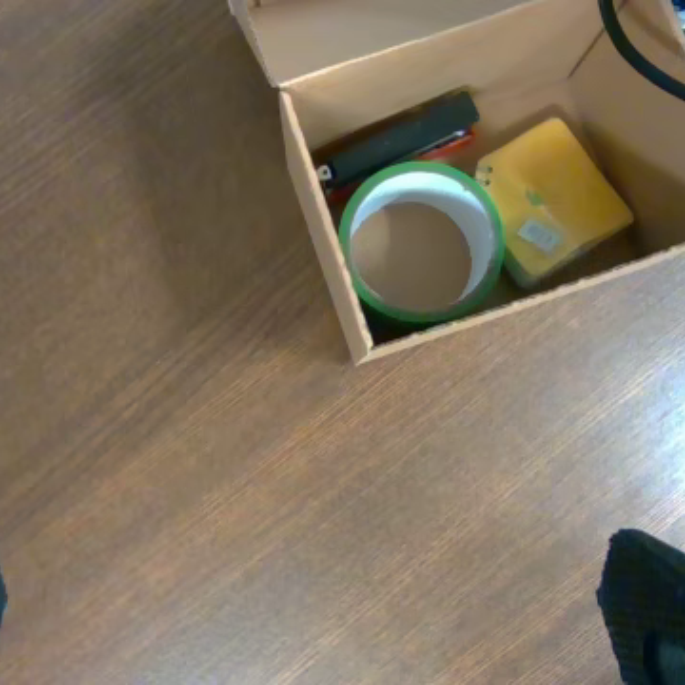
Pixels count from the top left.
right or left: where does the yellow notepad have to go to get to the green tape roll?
left
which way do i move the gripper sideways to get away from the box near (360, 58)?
left
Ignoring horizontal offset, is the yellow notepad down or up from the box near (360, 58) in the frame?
down
